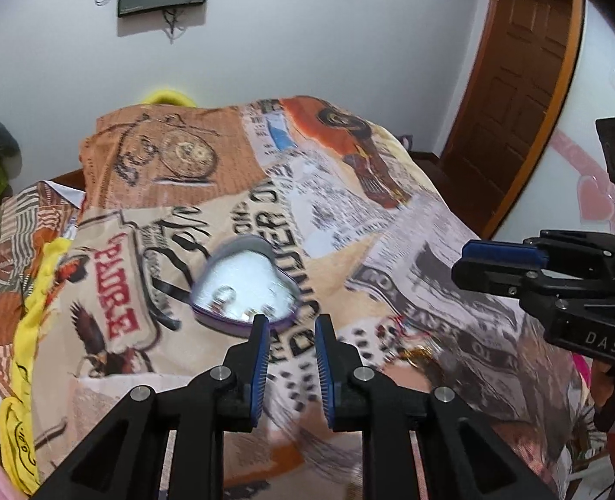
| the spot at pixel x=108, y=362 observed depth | 17.5 centimeters. |
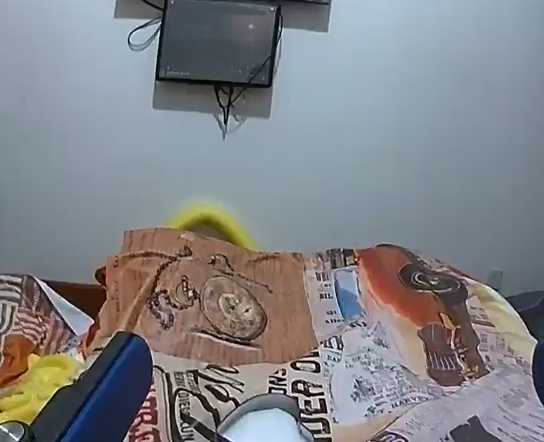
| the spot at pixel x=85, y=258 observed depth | 166.5 centimeters. |
